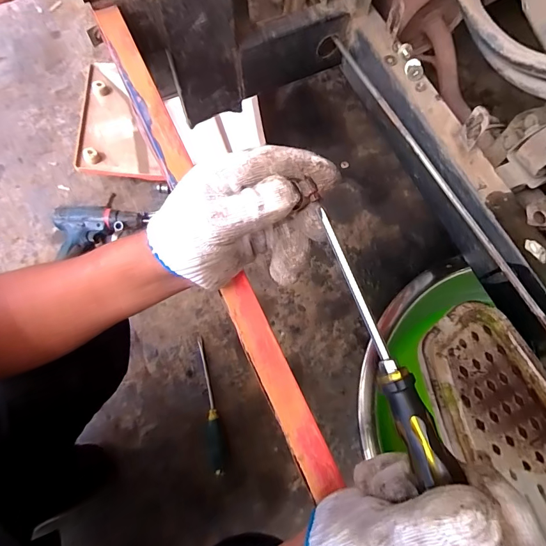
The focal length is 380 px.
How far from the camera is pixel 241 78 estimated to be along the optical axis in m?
0.607

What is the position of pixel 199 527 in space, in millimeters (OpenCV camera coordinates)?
(-120, 418, 623)

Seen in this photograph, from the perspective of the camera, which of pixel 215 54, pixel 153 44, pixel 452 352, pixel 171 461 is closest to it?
pixel 452 352

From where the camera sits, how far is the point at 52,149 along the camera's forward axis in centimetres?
92.6

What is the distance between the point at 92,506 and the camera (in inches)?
26.00

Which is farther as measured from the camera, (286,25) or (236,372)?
(236,372)

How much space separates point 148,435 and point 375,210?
665mm

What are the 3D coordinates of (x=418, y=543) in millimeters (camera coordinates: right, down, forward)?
(72, 133, 187)

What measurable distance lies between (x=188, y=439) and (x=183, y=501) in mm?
100

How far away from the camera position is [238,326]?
0.335 metres

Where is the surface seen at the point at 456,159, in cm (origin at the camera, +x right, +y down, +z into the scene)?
(25.7, -15.9, 53.1)

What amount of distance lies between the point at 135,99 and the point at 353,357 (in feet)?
1.932

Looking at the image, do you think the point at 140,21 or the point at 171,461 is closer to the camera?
the point at 140,21

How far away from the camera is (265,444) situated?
0.687m

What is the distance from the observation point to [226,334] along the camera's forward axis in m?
0.771

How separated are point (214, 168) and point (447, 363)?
0.351 metres

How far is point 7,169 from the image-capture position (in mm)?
899

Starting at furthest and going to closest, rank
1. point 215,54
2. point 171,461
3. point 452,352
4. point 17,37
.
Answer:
point 17,37 → point 171,461 → point 215,54 → point 452,352

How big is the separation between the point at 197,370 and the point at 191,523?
0.253 meters

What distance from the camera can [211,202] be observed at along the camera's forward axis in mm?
260

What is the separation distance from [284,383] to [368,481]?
9.9cm

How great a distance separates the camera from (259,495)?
630 millimetres

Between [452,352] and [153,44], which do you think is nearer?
[452,352]
